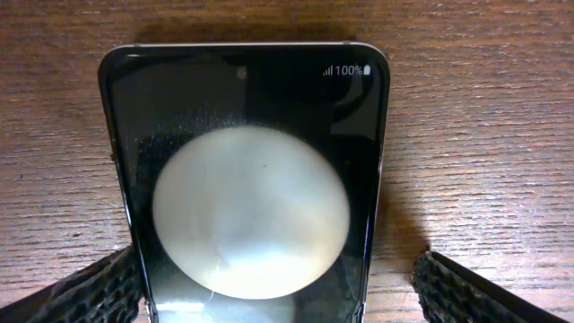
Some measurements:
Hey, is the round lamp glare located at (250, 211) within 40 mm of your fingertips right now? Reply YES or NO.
YES

